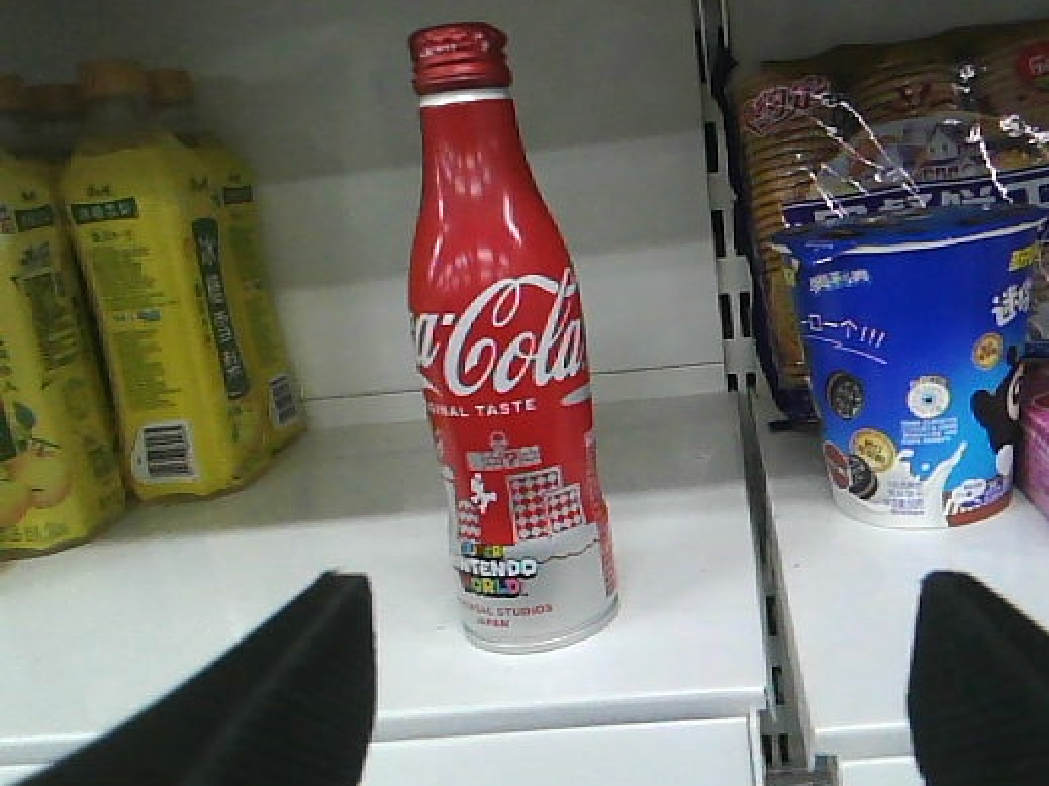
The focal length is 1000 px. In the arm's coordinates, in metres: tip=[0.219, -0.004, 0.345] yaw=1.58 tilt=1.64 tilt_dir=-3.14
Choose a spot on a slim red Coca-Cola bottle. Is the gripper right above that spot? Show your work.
Slim red Coca-Cola bottle: at (496, 314)
Going straight down, the gripper lands: below the image
Error right in the image ≈ -0.039 m
Error up in the image ≈ 0.171 m
Image right, in the arm's axes = (cos(yaw), sin(yaw)) = (cos(1.58), sin(1.58)) = (-0.009, 1.000)
Image up, in the arm's axes = (-sin(yaw), cos(yaw)) = (-1.000, -0.009)
Move = error right · image right + error up · image up = -0.039 · (-0.009, 1.000) + 0.171 · (-1.000, -0.009) = (-0.171, -0.041) m
Target = tip + move = (0.219, -0.004) + (-0.171, -0.041) = (0.048, -0.045) m
Distance to move = √((-0.171)² + (-0.041)²) = 0.176 m
Lined up (within 0.02 m)? 0.176 ≥ 0.02, so no
